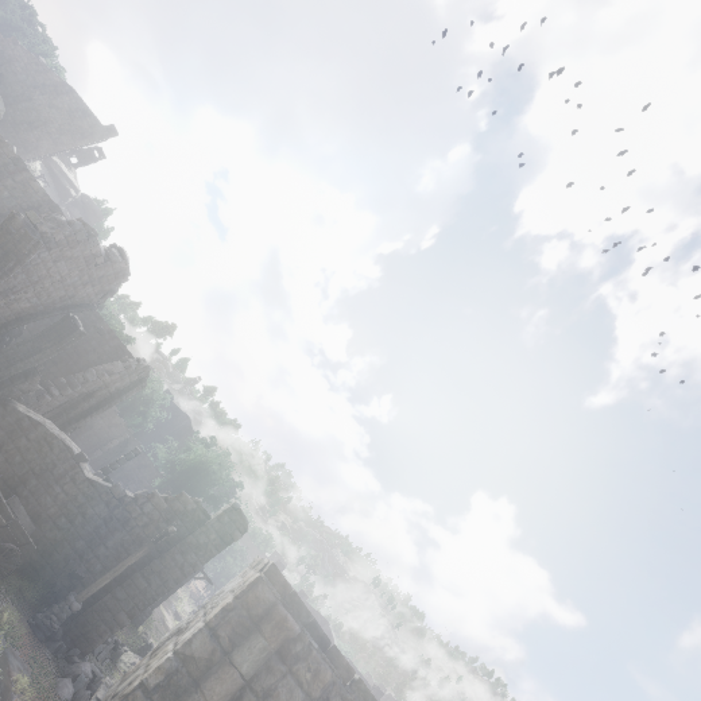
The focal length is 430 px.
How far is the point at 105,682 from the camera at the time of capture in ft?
29.3

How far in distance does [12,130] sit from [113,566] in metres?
53.6

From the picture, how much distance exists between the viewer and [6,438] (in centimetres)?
1666

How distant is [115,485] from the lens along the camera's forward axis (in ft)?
56.8

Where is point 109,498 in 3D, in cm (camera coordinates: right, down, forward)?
(-934, 585, 1714)

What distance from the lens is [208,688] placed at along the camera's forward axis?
7.27 meters

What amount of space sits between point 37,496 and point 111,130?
53.0 metres

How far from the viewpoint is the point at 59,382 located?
21259mm

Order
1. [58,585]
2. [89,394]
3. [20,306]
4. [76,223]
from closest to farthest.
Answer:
[76,223] → [20,306] → [58,585] → [89,394]

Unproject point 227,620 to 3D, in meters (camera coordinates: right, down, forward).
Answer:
(-2.29, 5.08, 7.93)

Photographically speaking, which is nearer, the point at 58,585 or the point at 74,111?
the point at 58,585

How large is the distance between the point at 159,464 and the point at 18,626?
3777 cm

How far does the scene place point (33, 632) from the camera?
13.5 metres

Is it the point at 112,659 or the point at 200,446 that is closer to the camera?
the point at 112,659

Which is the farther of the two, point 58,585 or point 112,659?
point 112,659

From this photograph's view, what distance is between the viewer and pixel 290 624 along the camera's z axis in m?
7.91

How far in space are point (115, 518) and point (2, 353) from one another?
24.1 ft

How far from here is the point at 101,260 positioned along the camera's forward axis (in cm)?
1442

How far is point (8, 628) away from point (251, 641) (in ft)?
30.1

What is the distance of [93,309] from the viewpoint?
16.5 meters

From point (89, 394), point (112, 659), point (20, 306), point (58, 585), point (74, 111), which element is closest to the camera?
point (20, 306)

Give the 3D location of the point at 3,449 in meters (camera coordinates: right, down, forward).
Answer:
(-12.71, 3.74, 16.53)

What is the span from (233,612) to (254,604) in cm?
38
